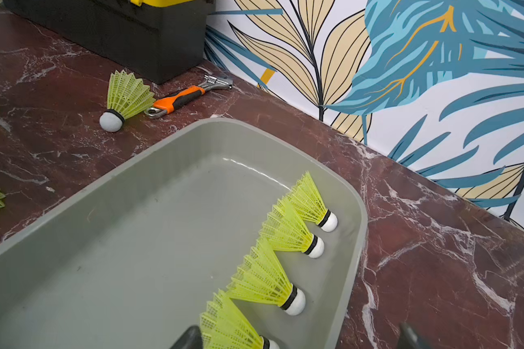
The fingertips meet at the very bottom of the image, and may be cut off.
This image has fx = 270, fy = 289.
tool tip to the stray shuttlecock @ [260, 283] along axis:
0.135 m
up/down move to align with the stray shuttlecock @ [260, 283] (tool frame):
Down by 0.113 m
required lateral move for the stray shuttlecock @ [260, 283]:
Left
